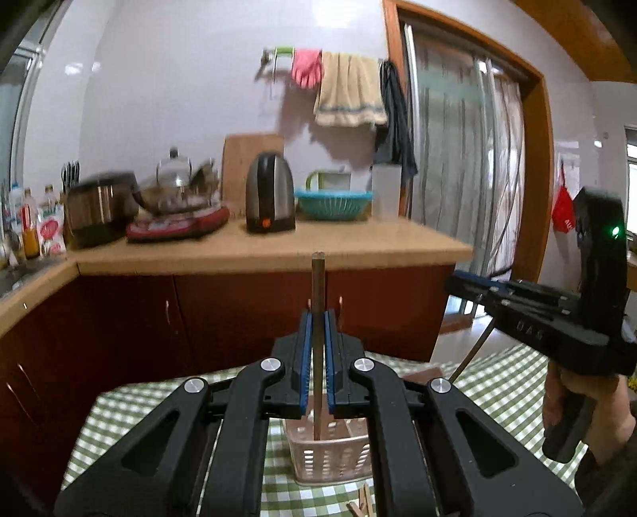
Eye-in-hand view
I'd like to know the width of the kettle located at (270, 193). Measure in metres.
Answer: about 0.141 m
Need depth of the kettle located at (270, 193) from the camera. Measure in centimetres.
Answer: about 63.2 cm
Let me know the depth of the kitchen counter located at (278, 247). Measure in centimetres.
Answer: about 56.7 cm
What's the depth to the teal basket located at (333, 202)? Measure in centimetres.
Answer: about 79.5 cm
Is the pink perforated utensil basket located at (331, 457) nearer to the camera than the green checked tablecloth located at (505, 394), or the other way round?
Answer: the pink perforated utensil basket
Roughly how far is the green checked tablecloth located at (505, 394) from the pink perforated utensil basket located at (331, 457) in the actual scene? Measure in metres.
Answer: about 0.380 m
